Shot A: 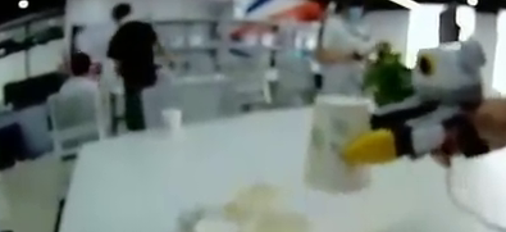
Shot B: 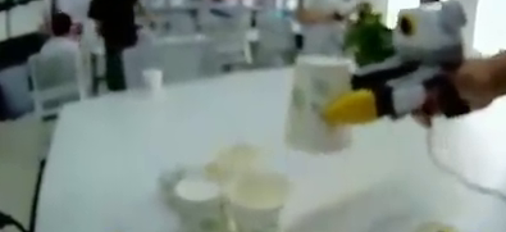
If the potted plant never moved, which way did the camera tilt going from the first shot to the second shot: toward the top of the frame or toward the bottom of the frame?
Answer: toward the bottom of the frame
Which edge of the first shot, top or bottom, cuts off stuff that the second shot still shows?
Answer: bottom
